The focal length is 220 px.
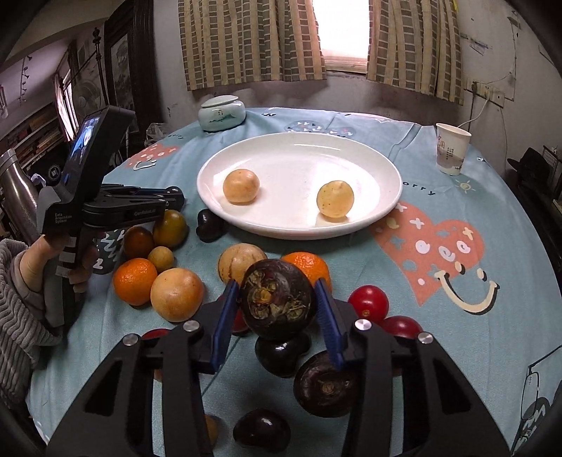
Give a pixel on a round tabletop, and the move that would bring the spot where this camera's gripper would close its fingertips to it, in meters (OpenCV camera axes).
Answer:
(456,175), offset (0.323, -0.135, 0.154)

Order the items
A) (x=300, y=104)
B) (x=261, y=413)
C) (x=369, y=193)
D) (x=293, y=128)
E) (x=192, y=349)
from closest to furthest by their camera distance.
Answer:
(x=192, y=349) < (x=261, y=413) < (x=369, y=193) < (x=293, y=128) < (x=300, y=104)

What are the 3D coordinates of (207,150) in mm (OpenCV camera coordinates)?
(-147, -165, 413)

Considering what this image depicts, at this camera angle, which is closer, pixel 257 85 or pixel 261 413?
pixel 261 413

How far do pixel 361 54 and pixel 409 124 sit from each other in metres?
0.631

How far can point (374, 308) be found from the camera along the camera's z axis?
0.410 feet

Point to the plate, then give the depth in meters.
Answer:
[372,165], 0.282 meters

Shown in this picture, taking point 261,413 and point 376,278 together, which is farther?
point 376,278

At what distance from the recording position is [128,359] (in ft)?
0.163

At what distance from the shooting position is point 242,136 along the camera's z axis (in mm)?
455

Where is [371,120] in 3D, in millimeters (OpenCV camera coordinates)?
(254, -299, 496)

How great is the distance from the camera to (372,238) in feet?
0.668

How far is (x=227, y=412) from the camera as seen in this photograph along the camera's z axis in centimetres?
9.9

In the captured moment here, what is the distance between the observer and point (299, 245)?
0.203 m

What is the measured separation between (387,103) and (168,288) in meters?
1.145

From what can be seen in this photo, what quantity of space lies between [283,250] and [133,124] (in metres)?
1.762

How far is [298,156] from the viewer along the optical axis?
339mm

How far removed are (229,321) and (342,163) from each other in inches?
11.42

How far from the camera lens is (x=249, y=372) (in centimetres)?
12.2
